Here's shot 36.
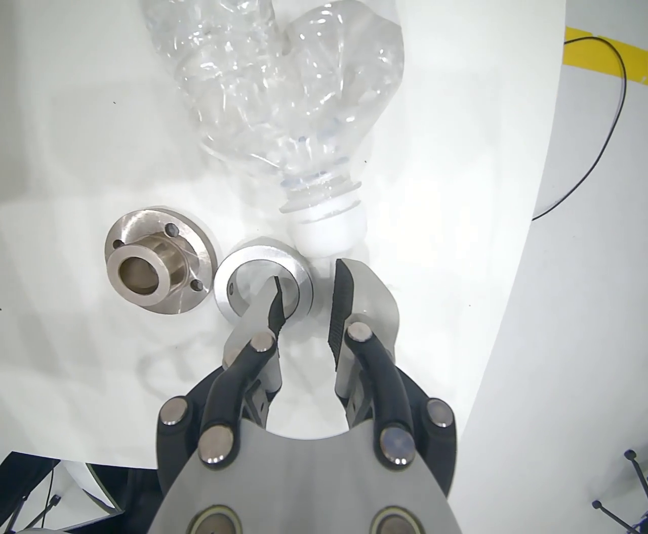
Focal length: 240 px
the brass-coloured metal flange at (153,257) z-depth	114 millimeters.
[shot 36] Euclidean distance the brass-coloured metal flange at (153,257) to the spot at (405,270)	130 millimeters.
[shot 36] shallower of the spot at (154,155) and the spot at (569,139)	The spot at (154,155).
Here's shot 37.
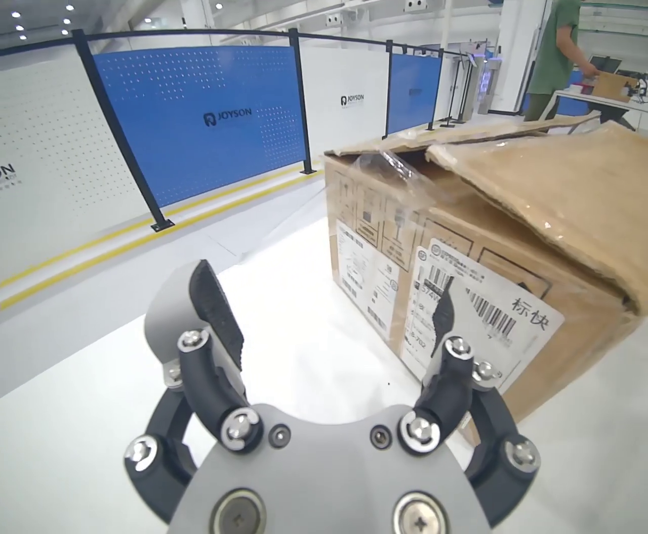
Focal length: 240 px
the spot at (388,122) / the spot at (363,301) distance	3398 millimeters.
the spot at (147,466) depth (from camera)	60 millimeters.
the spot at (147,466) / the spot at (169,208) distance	2090 millimeters.
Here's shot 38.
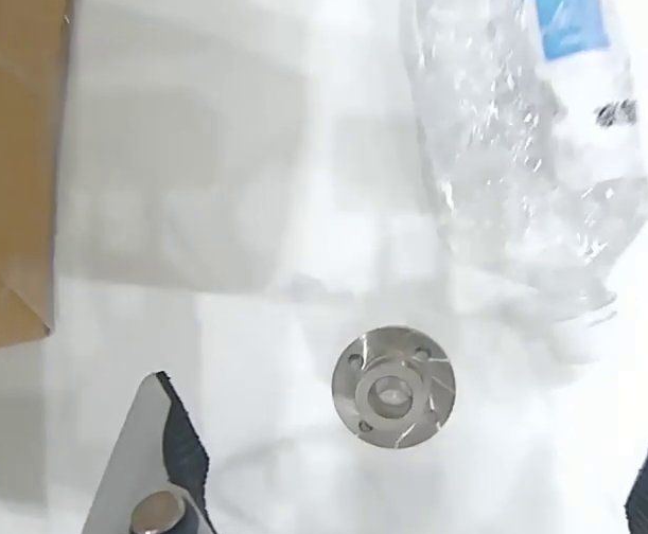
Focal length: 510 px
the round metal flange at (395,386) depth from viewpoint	236 millimeters.
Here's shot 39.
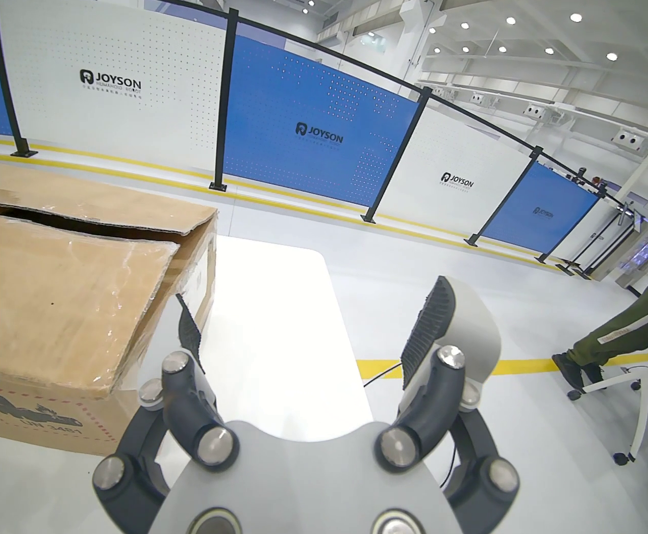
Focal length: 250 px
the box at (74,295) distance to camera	160 millimeters.
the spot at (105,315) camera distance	158 millimeters.
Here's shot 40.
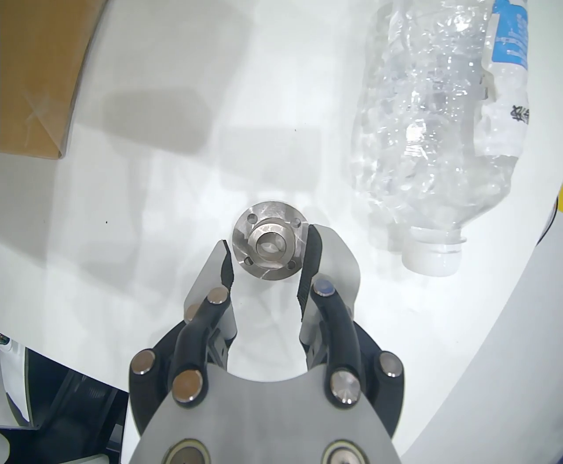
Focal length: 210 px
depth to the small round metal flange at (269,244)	151 millimeters.
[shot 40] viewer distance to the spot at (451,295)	164 millimeters.
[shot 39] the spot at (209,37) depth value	1436 millimeters.
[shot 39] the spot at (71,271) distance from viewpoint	170 millimeters.
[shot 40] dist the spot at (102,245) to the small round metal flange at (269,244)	137 millimeters.
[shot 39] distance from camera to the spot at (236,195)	2020 millimeters.
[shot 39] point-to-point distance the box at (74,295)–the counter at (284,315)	288 millimeters.
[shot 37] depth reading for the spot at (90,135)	1244 millimeters.
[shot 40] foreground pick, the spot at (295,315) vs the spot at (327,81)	The spot at (327,81).
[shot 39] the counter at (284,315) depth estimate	421 millimeters.
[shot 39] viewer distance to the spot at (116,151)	1759 millimeters.
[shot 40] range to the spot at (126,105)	150 millimeters.
